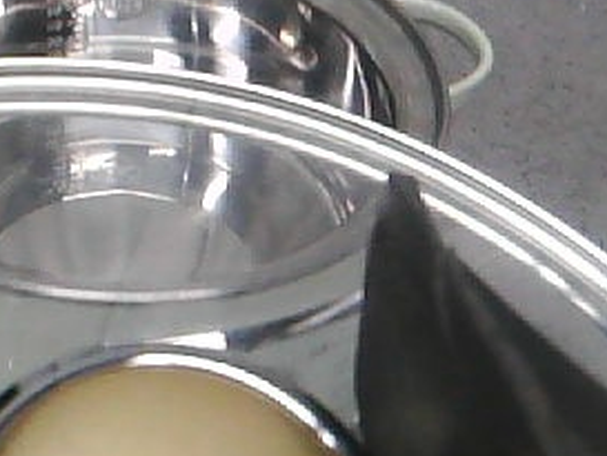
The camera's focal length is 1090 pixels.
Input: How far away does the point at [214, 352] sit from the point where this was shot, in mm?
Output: roughly 108 mm
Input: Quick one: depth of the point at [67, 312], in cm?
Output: roughly 34.7 cm
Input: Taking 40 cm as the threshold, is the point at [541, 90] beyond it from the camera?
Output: yes
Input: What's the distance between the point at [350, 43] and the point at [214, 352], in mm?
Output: roughly 350 mm
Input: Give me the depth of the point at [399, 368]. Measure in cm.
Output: roughly 11.6 cm
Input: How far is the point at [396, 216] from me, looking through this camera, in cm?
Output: roughly 12.6 cm
